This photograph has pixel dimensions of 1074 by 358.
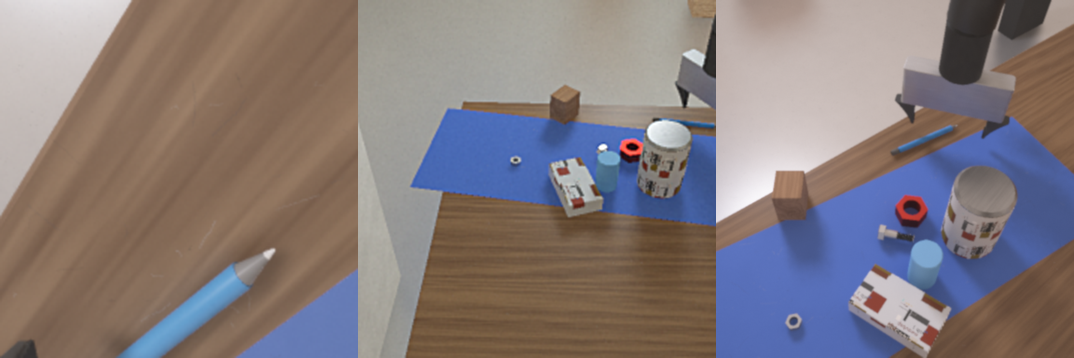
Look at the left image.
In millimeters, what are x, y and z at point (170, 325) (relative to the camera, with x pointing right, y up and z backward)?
(-2, -45, -124)

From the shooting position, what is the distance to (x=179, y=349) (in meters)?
0.138

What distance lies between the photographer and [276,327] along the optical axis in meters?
0.129

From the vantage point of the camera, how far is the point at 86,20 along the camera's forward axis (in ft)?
2.225

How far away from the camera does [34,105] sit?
75.2 cm

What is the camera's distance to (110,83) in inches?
4.02

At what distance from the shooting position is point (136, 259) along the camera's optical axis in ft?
0.406

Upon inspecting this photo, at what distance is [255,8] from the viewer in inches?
3.55

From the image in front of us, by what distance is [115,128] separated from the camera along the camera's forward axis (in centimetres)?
10.7

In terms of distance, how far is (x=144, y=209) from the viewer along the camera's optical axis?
116 mm

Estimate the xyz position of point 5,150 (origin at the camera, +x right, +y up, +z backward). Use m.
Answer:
(-0.325, 0.056, -0.797)

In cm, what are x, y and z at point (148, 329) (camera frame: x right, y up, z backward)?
(-0.9, -5.0, -13.5)
